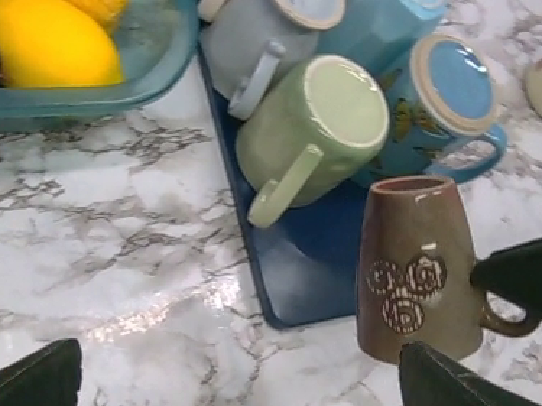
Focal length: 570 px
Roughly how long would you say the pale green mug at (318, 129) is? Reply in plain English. Looks like 11.5 cm.
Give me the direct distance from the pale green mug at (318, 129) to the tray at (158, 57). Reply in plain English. They're about 11.1 cm apart.
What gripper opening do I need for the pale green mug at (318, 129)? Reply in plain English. About 8.1 cm across.
